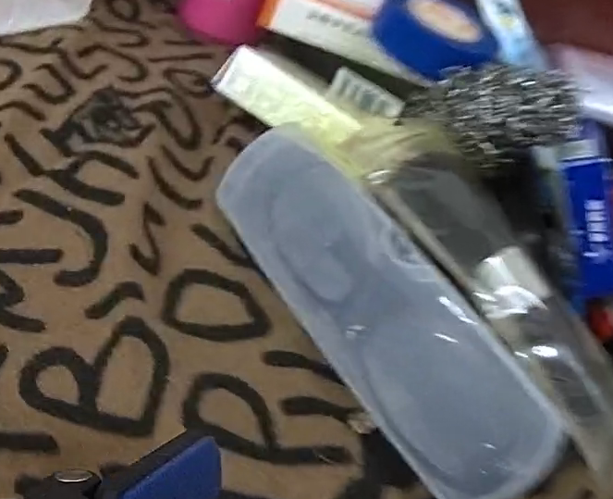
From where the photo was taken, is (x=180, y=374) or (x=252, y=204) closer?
(x=180, y=374)

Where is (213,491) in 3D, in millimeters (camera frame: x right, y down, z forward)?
(-20, 48, 133)

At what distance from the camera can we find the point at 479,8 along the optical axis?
1.156ft

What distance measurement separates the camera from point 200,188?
10.72 inches

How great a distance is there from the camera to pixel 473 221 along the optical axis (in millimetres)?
231

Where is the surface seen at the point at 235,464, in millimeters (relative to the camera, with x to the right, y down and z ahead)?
(-22, 61, 193)

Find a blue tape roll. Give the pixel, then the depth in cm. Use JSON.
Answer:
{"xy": [434, 26], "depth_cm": 28.2}

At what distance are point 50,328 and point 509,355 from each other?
0.142m

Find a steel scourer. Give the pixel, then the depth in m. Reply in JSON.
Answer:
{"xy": [505, 115], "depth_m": 0.250}

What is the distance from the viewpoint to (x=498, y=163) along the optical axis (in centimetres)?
26.3

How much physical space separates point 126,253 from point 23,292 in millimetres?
38

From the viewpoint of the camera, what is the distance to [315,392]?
221 mm

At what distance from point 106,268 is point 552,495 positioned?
6.64 inches

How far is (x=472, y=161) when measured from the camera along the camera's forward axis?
0.862 feet

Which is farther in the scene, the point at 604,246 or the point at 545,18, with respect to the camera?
the point at 545,18

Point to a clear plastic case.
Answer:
(387, 317)

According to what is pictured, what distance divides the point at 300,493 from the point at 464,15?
223 mm

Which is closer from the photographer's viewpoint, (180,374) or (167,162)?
(180,374)

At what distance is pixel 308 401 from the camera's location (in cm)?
21.8

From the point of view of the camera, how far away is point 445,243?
224 millimetres
